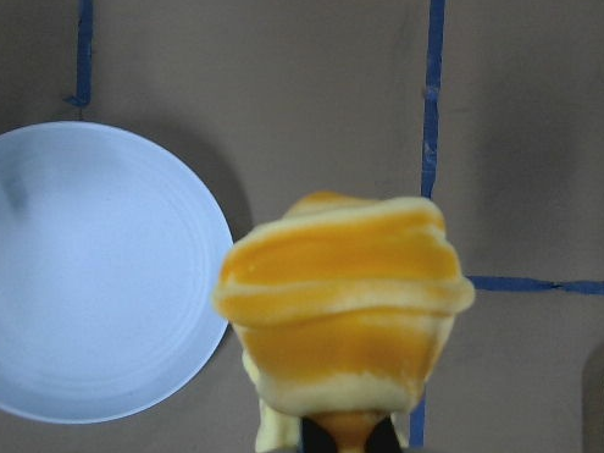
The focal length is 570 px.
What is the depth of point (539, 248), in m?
0.400
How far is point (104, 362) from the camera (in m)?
0.404
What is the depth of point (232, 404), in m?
0.409
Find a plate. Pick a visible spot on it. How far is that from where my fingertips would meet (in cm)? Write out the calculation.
Where the fingertips would meet: pixel (340, 424), depth ~ 16.0 cm
Plate: pixel (65, 275), depth ~ 40.1 cm
Ahead = object depth - fingertip depth = 40.1 - 16.0 = 24.1 cm
Right of the fingertips ~ -17.7 cm
Down from the fingertips ~ -1.8 cm
Distance = sqrt(ahead**2 + right**2 + down**2) = sqrt(24.1**2 + (-17.7)**2 + (-1.8)**2) = 30.0 cm
